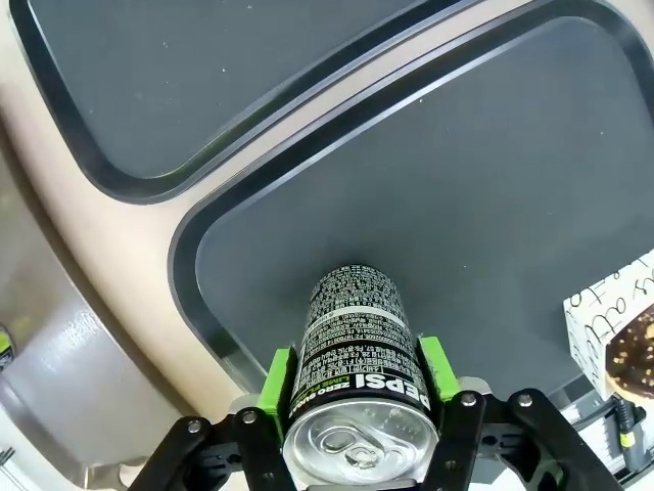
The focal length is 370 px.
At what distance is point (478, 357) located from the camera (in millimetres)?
233

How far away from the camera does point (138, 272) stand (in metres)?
0.23

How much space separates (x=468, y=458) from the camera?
74 mm

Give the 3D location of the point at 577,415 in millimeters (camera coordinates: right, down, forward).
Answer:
(368, 229, 441)

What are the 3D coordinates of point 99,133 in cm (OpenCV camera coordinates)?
(-14.8, -8.2, 19.0)

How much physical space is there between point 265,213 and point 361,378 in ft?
0.41

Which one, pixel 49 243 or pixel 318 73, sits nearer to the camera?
pixel 318 73

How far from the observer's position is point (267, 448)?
3.32 inches

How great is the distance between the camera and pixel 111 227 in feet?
0.71

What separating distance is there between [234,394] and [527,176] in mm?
246

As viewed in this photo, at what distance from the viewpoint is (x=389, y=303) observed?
0.543 feet

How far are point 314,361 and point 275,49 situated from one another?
0.16 meters

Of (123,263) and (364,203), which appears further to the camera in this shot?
(123,263)

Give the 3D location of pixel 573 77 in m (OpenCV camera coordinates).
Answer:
(0.139, -0.108, 0.163)

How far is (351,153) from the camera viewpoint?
0.623ft

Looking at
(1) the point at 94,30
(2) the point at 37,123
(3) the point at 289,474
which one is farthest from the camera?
(2) the point at 37,123

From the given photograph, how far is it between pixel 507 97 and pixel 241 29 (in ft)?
0.49

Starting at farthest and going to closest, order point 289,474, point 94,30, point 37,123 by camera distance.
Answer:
point 37,123 → point 94,30 → point 289,474

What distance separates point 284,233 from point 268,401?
0.12 m

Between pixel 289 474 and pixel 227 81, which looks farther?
pixel 227 81

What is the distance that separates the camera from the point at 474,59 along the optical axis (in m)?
0.17

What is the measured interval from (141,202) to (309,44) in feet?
0.44

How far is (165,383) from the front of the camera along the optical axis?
0.25m
